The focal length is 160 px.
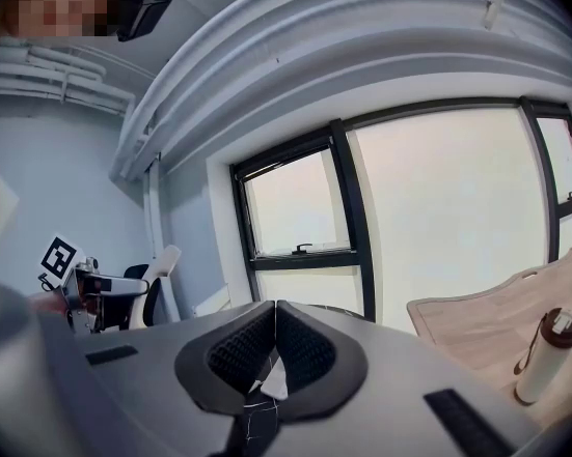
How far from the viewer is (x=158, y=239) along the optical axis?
47.40 inches

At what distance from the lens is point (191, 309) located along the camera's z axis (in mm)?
1367

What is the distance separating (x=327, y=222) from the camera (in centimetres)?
108.8

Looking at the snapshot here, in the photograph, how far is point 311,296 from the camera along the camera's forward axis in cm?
115.4

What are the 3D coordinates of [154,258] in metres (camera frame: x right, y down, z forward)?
(-1.236, 0.286, 1.191)

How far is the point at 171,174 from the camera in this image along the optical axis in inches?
53.90

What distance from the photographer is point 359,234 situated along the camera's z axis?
89.7 cm

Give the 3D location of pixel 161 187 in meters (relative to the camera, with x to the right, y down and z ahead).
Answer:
(-1.350, -0.456, 1.398)

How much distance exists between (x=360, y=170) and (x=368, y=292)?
786 millimetres

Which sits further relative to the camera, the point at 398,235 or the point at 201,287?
the point at 201,287

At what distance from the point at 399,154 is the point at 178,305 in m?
2.526

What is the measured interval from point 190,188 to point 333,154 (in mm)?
1167

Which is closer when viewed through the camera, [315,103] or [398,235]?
[315,103]

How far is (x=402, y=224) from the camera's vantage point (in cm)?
86.8

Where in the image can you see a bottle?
(545, 354)

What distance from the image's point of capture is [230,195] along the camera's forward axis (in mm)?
1268

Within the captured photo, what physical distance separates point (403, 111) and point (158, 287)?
233.0cm

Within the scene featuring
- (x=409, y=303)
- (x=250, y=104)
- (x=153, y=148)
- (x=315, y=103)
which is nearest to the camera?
(x=409, y=303)
